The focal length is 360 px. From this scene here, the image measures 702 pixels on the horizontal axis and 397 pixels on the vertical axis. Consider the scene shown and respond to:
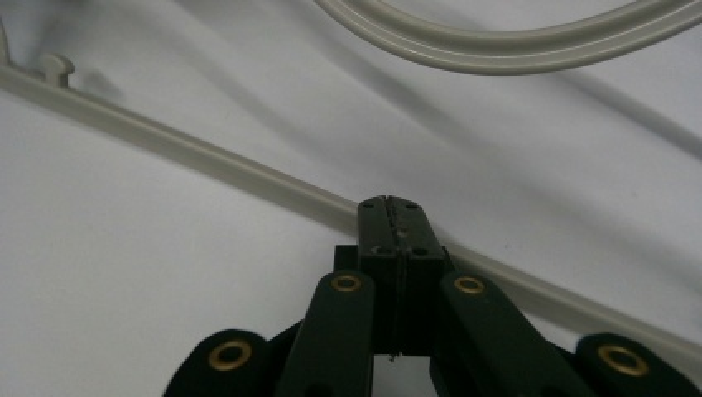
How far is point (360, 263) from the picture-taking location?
0.076 metres

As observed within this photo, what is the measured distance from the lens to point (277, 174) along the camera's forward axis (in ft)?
0.427

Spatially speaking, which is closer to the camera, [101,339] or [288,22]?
[101,339]

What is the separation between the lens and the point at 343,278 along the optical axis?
0.237 feet

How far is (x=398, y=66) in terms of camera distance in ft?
0.479

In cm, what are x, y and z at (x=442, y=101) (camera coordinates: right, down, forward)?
(3.6, -3.8, 14.0)

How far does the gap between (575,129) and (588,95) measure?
19 millimetres

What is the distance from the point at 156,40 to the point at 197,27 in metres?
0.018

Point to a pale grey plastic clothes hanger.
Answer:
(206,162)

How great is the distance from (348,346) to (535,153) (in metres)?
0.111

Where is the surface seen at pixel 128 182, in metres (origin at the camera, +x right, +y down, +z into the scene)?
(-0.082, -0.006, 0.132)

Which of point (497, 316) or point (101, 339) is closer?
point (497, 316)

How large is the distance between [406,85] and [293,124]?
0.155ft

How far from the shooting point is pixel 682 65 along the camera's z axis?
150 millimetres

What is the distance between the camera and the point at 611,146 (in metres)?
0.135

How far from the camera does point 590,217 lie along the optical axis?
4.90 inches

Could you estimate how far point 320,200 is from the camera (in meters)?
0.116

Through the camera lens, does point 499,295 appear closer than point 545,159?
Yes
